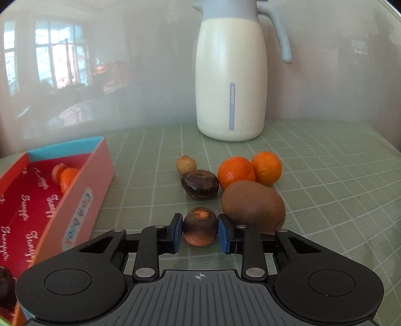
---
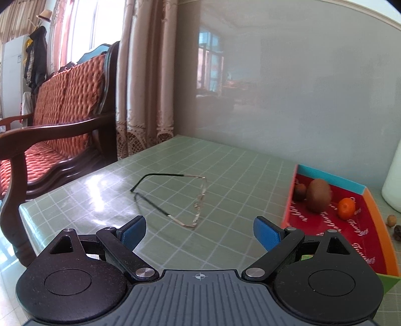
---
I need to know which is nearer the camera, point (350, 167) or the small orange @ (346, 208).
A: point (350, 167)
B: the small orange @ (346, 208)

B: the small orange @ (346, 208)

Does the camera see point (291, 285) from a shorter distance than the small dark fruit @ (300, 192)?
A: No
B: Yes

B: Yes

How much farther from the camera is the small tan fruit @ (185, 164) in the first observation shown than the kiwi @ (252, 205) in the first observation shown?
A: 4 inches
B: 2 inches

A: 4 inches

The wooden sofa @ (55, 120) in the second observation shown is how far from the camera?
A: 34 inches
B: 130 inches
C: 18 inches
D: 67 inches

A: 34 inches

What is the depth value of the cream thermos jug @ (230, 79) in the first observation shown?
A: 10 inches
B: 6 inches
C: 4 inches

A: 10 inches

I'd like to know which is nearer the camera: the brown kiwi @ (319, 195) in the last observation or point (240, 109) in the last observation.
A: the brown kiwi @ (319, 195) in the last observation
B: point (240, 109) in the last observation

A: the brown kiwi @ (319, 195) in the last observation

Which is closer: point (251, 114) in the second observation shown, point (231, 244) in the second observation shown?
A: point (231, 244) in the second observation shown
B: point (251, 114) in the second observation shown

A: point (231, 244) in the second observation shown

